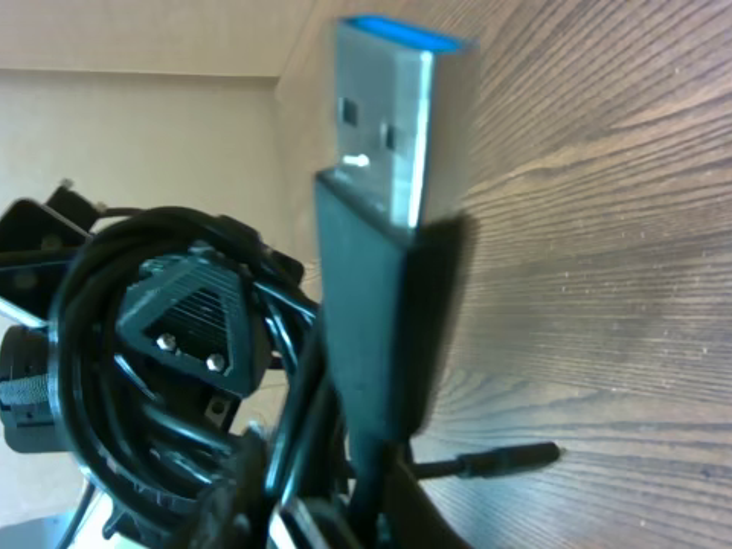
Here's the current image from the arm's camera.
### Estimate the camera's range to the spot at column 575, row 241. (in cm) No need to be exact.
Approx. 34 centimeters.

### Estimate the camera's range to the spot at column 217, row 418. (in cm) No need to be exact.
Approx. 21 centimeters.

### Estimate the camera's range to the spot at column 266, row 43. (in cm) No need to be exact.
Approx. 82 centimeters.

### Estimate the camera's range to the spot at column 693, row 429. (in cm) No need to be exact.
Approx. 28 centimeters.

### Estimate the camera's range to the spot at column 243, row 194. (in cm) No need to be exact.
Approx. 96 centimeters.

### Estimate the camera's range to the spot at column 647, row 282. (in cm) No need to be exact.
Approx. 30 centimeters.

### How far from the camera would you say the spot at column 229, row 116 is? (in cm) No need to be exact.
Approx. 97 centimeters.

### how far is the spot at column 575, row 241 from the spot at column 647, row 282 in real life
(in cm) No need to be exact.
Approx. 6 centimeters.

